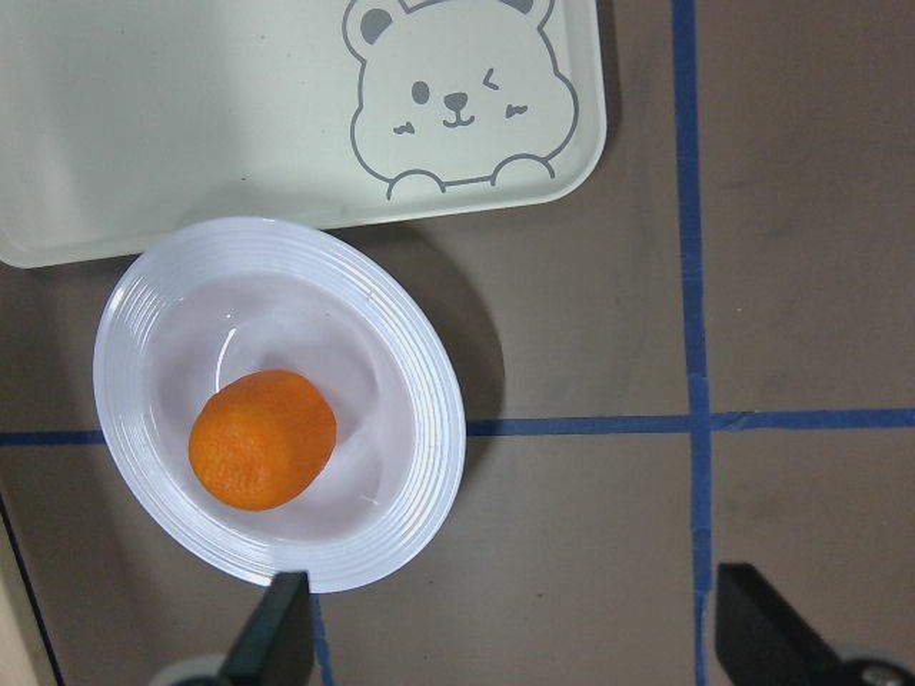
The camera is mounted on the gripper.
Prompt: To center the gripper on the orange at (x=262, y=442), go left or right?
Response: Left

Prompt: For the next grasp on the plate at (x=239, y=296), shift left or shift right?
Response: Left

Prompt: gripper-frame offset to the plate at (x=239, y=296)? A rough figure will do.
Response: 134 millimeters to the left, 60 millimeters up, 213 millimeters forward

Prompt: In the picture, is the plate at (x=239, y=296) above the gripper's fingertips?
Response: Yes

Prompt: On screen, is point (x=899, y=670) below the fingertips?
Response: Yes

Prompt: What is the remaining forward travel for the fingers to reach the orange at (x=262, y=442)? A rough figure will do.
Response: 171 millimeters

